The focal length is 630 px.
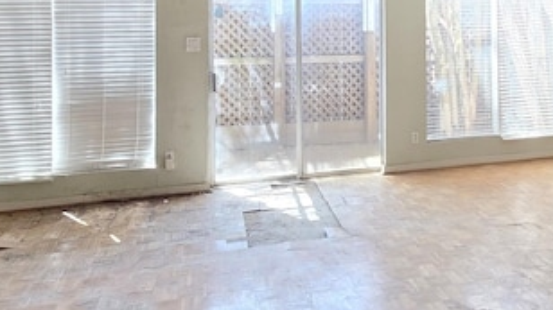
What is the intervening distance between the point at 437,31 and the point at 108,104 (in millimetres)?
3225

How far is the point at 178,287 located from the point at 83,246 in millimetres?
1169

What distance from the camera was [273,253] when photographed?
13.8 ft

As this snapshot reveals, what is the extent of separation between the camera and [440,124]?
6.34 meters

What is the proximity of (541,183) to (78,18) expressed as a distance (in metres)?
4.32

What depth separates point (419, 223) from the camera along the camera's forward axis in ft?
15.1

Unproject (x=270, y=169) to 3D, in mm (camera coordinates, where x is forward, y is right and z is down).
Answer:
(6186, -48, 139)

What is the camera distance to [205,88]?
580 centimetres

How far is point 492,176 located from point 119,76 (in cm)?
357

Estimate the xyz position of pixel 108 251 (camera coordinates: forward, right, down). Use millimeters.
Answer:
(4417, -1122, 656)

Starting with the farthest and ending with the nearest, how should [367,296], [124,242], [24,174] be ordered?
1. [24,174]
2. [124,242]
3. [367,296]

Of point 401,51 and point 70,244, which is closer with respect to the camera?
point 70,244

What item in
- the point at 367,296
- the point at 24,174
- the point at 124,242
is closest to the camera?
the point at 367,296

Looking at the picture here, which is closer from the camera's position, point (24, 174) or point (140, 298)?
point (140, 298)

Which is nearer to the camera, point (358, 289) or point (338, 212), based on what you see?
point (358, 289)

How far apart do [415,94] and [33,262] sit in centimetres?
376

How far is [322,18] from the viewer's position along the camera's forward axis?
6095 mm

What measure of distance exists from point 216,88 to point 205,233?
1.72 metres

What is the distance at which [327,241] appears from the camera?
4.36m

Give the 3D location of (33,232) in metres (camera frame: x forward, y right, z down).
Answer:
(4.96, -1.81, 0.58)

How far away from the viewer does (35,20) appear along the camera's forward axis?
214 inches

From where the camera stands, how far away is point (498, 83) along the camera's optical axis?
6.38m

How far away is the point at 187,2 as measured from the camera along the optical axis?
18.6 feet
